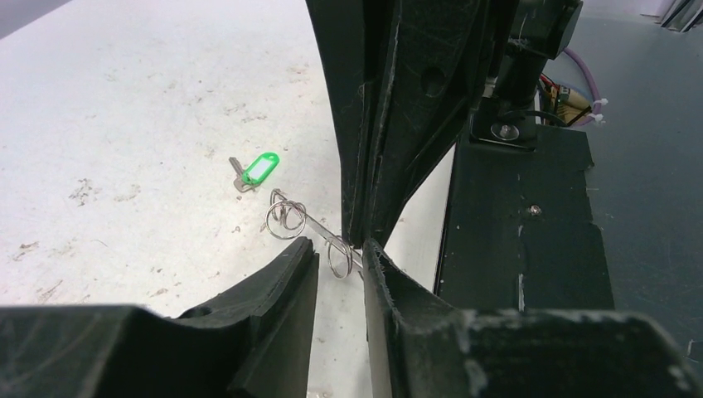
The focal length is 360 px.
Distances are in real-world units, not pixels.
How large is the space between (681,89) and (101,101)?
0.74m

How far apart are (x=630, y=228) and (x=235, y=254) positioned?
354 millimetres

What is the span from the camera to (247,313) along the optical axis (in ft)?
0.24

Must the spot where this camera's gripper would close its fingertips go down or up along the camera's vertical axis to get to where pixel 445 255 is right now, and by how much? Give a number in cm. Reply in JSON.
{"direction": "down", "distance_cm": 2.8}

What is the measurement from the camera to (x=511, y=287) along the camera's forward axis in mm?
287

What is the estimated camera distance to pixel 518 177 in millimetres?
361

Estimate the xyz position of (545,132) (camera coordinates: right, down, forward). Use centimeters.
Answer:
(22.2, -8.1, 40.3)

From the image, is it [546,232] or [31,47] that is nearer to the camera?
[546,232]

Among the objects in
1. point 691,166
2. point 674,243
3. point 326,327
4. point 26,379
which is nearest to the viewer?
point 26,379

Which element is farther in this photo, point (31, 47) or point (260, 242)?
point (31, 47)

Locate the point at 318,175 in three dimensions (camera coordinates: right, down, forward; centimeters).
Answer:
(-3.1, -2.9, 36.6)

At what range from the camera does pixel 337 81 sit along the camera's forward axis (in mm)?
128

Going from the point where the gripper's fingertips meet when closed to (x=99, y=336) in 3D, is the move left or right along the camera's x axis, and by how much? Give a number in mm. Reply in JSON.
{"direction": "left", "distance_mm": 17}

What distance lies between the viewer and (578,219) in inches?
12.91

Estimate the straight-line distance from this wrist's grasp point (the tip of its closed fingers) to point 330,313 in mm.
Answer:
144

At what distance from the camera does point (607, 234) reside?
317 millimetres

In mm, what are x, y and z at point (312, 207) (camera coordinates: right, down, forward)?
(-35, 4, 340)

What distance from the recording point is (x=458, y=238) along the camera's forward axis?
31.7 cm

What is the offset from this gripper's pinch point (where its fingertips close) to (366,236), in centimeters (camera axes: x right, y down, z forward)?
(1.3, -0.3, 0.6)

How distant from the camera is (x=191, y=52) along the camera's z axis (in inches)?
20.60

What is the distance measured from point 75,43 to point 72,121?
20.7 cm

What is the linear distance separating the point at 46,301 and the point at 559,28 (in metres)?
0.50

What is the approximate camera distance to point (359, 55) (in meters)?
0.12

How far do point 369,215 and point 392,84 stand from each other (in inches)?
2.15

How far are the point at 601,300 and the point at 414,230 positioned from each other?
0.511 ft

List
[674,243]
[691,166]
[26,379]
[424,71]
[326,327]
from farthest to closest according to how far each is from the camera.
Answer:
1. [691,166]
2. [674,243]
3. [326,327]
4. [424,71]
5. [26,379]

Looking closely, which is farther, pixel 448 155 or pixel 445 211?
pixel 448 155
